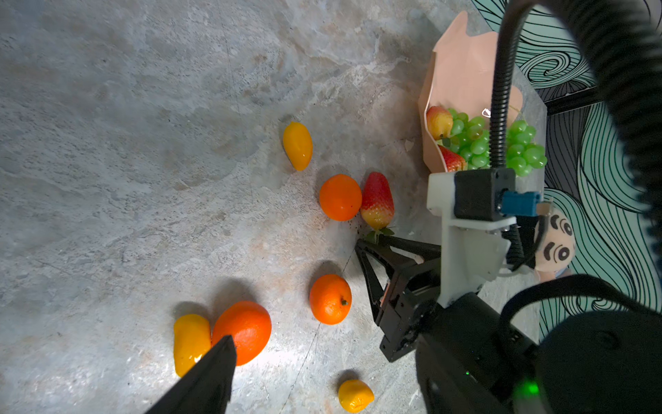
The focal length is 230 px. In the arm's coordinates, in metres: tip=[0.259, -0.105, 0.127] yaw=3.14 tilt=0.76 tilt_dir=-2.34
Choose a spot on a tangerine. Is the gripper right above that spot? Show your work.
Tangerine: at (244, 322)
Where the gripper would land: (248, 282)
Error right in the image ≈ -0.009 m
Error up in the image ≈ -0.020 m
Image right, in the arm's axes = (cos(yaw), sin(yaw)) = (cos(3.14), sin(3.14)) = (-1.000, 0.002)
Image up, in the arm's axes = (-sin(yaw), cos(yaw)) = (-0.002, -1.000)
Move = error right × image right + error up × image up = -0.009 × (-1.000, 0.002) + (-0.020) × (-0.002, -1.000) = (0.009, 0.020) m
New position = tip + move = (0.259, -0.105) + (0.009, 0.020) = (0.268, -0.085) m
Length of the move = √(0.009² + 0.020²) = 0.022 m
Lined up (within 0.02 m)? 0.022 ≥ 0.02, so no
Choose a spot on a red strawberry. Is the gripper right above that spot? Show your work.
Red strawberry: at (378, 210)
Where the gripper would land: (248, 282)
Error right in the image ≈ 0.122 m
Error up in the image ≈ 0.058 m
Image right, in the arm's axes = (cos(yaw), sin(yaw)) = (cos(3.14), sin(3.14)) = (-1.000, 0.002)
Image up, in the arm's axes = (-sin(yaw), cos(yaw)) = (-0.002, -1.000)
Move = error right × image right + error up × image up = 0.122 × (-1.000, 0.002) + 0.058 × (-0.002, -1.000) = (-0.122, -0.058) m
New position = tip + move = (0.259, -0.105) + (-0.122, -0.058) = (0.137, -0.163) m
Length of the move = √((-0.122)² + (-0.058)²) = 0.135 m
Lined up (within 0.02 m)? 0.135 ≥ 0.02, so no
